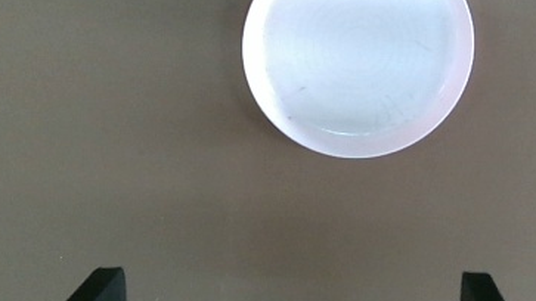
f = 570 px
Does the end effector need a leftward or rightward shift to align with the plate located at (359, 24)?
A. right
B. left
A. right
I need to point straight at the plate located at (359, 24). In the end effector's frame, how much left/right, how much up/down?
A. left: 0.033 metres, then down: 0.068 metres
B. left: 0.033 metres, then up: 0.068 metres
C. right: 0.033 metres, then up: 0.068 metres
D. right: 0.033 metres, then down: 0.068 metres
C. right: 0.033 metres, then up: 0.068 metres
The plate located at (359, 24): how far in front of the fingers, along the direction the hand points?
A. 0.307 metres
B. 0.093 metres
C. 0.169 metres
A. 0.307 metres
